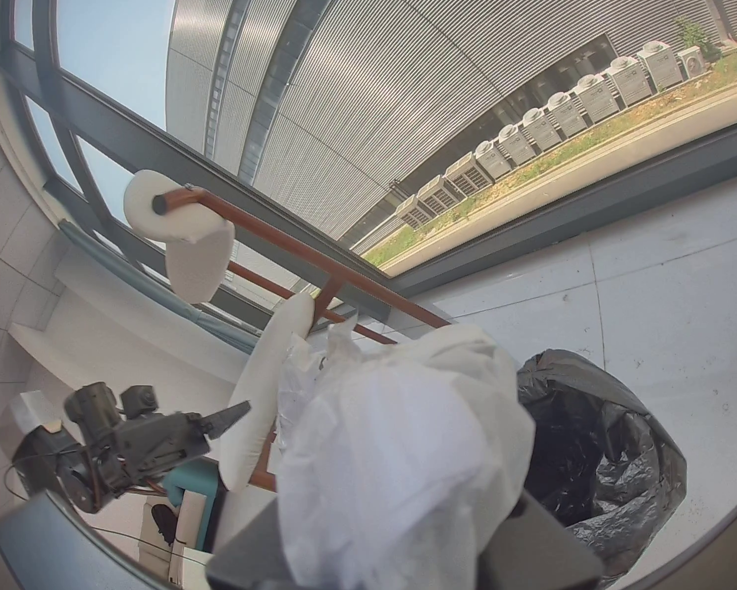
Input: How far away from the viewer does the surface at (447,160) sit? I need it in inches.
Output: 21.8
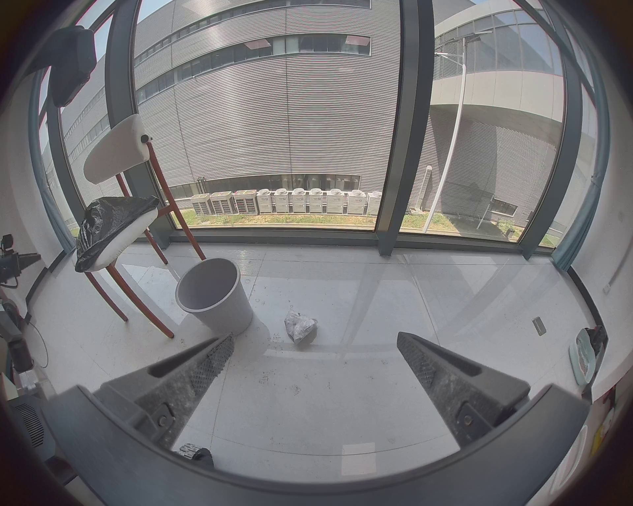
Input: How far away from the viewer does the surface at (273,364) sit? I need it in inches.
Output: 20.4
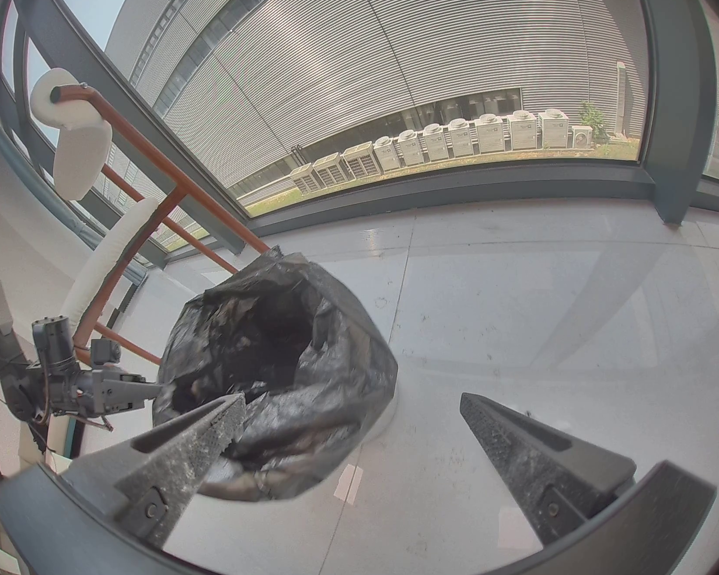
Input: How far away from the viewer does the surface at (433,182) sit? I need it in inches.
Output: 21.2
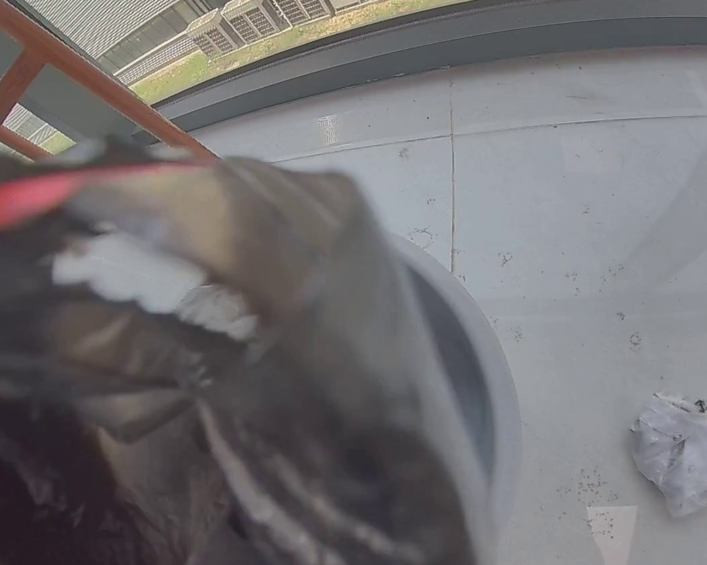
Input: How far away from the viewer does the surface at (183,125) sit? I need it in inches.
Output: 27.1
